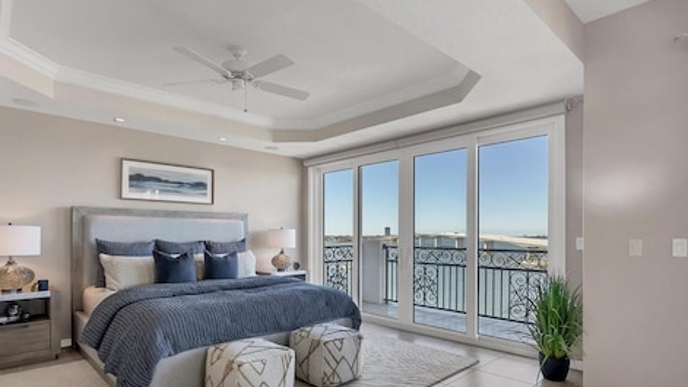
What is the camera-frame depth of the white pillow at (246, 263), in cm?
529.1
